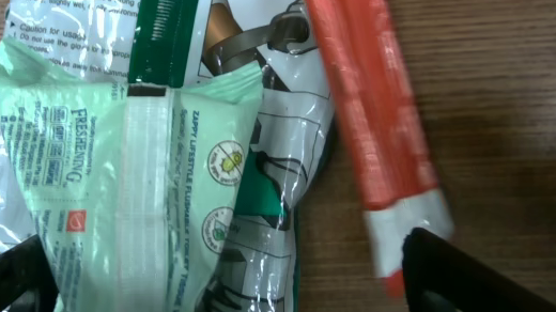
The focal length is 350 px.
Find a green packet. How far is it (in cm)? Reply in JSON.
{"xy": [128, 153], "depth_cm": 9.7}
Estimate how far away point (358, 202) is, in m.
0.138
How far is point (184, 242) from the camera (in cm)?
9.7
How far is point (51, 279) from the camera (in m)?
0.086
